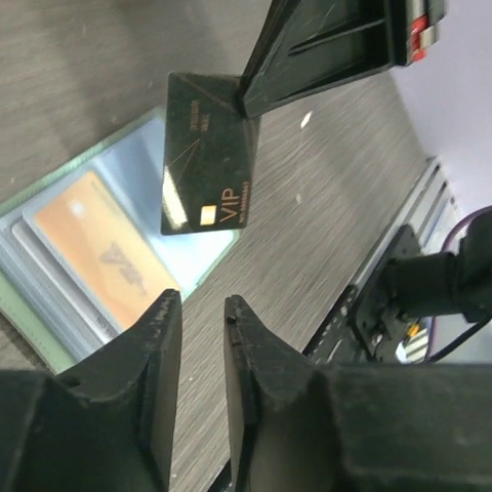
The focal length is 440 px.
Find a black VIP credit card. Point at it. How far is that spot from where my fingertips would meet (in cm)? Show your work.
Where the fingertips would meet: pixel (200, 302), depth ≈ 14.9 cm
Black VIP credit card: pixel (212, 137), depth ≈ 22.8 cm
Forward = object depth - fingertip depth = 22.8 - 14.9 = 7.9 cm
Right of the fingertips ≈ 0.5 cm
Down from the fingertips ≈ -7.5 cm
Straight-line distance = sqrt(forward^2 + right^2 + down^2) = sqrt(7.9^2 + 0.5^2 + (-7.5)^2) = 10.9 cm
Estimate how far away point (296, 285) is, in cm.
35.9
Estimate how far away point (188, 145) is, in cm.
22.5
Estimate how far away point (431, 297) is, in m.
0.420
